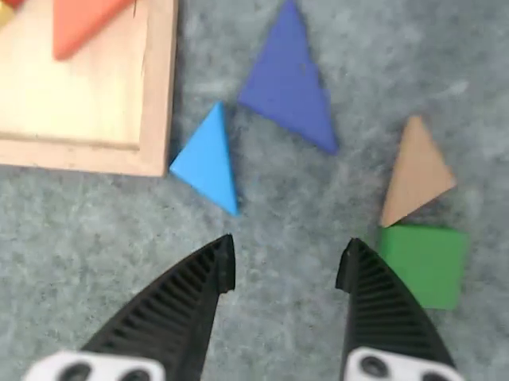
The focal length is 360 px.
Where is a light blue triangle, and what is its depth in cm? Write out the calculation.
Location: (202, 166)
Edges: (170, 167), (229, 158)
Span in pixels = √((229 − 170)² + (167 − 158)²) = 60 px
Physical span ≈ 2.4 cm
Distance = focal length × physical span ÷ span in pixels = 360 × 2.4 ÷ 60 = 14.4 cm
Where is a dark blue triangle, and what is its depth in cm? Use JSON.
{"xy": [281, 90], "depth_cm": 14.2}
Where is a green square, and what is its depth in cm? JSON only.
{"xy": [425, 255], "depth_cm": 15.2}
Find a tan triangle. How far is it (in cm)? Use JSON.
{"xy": [421, 175], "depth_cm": 14.9}
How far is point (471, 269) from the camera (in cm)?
16.0
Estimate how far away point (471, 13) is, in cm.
14.7
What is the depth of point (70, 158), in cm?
14.3
